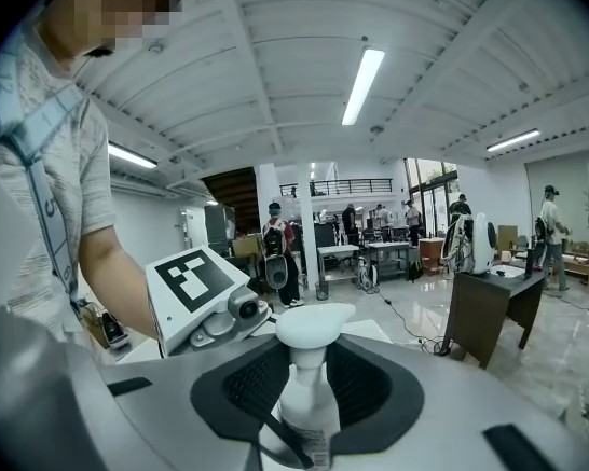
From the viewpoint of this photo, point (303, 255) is 324 cm away.
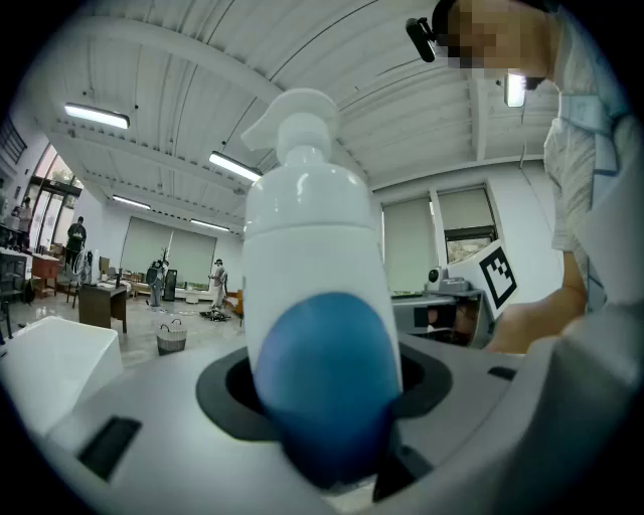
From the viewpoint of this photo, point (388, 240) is 231 cm away.
